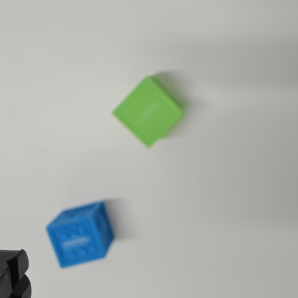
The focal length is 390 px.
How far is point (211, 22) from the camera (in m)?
0.438
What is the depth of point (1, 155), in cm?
47.5
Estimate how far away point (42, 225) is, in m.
0.493
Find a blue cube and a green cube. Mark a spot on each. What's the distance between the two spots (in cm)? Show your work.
Blue cube: pixel (81, 234), depth ≈ 44.0 cm
Green cube: pixel (148, 110), depth ≈ 40.9 cm
Offset in the image plane ≈ 15.7 cm
Depth offset = 44.0 - 40.9 = 3.1 cm
Total distance = √(offset in the image plane² + depth offset²) = √(15.7² + 3.1²) = 16.0 cm
